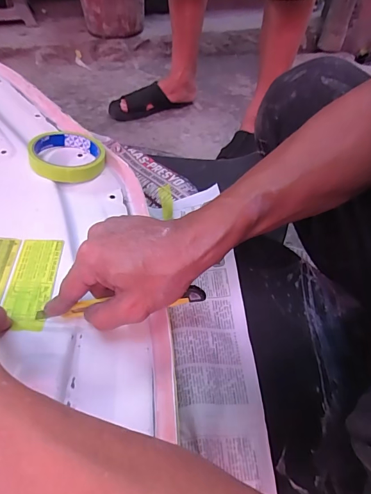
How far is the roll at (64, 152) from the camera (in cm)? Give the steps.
Edge pixels: (28, 155), (105, 160)
Actual span ≈ 9.8 cm
Span in pixels = √((105 - 28)² + (160 - 155)²) = 77 px
Focal length ≈ 360 px
Depth = focal length · actual span / span in pixels = 360 · 9.8 / 77 = 45.8 cm
